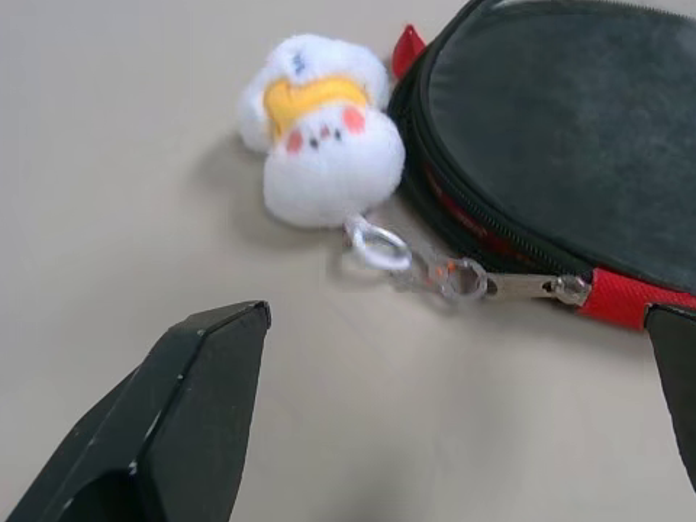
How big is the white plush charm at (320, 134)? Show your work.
Physical span ~ 6.5 cm
Edges: (298, 37), (340, 223)
Apparent span = sqrt((340 - 298)**2 + (223 - 37)**2) = 191 px
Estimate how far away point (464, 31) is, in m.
0.22
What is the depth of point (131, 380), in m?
0.07
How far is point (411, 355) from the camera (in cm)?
16.9
